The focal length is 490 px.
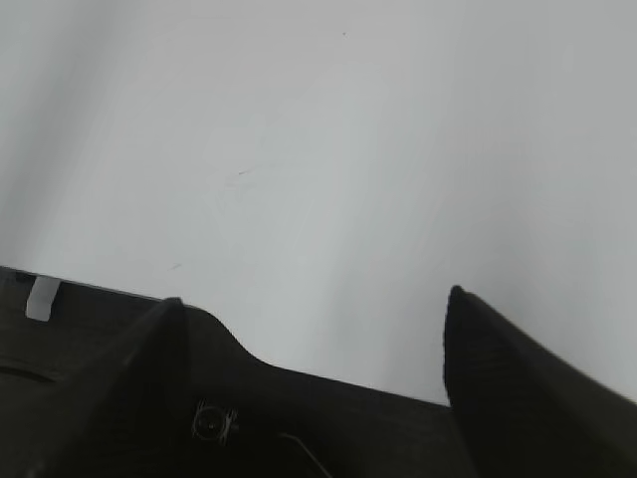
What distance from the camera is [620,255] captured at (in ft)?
0.979

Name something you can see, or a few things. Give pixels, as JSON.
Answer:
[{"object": "dark floor strip", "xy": [81, 310]}]

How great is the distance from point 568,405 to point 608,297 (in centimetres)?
25.6

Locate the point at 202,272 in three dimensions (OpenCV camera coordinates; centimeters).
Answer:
(-7.9, 3.5, 32.8)

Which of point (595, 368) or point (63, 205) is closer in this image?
point (595, 368)

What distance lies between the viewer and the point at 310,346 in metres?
0.302

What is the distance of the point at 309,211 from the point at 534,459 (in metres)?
0.265

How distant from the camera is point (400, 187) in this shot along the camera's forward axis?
33.2 centimetres

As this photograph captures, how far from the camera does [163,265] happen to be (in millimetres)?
333

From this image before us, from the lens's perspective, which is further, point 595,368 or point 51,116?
point 51,116

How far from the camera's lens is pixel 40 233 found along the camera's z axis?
35.3 cm

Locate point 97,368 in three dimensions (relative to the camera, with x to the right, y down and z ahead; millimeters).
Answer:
(-39, 26, 86)

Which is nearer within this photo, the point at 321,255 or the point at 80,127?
the point at 321,255

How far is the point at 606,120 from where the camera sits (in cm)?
32.9

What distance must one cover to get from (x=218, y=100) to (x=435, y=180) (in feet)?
0.573

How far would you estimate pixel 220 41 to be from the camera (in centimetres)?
39.4

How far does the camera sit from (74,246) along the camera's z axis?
13.62 inches

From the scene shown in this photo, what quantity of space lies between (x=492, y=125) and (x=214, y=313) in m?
0.226
